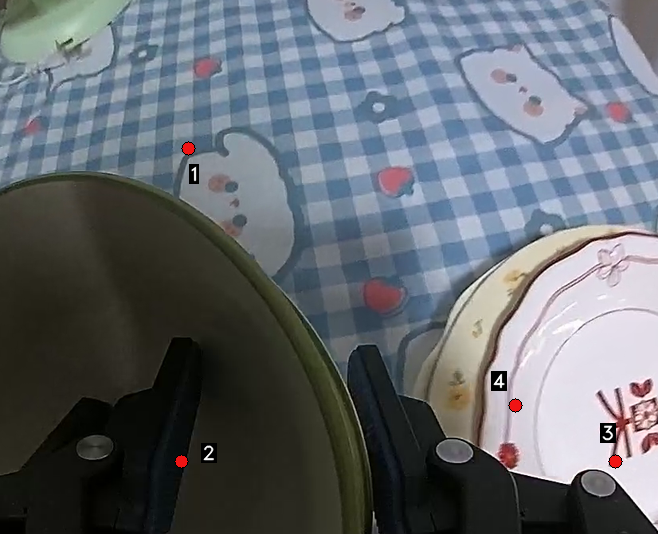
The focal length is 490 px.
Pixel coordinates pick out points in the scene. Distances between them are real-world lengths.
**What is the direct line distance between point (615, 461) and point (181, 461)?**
about 21.4 cm

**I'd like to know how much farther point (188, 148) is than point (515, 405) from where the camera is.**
about 12.4 cm

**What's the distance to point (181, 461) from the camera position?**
about 8.8 cm

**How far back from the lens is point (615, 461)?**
about 20.0 cm

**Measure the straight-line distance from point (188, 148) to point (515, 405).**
about 26.4 cm

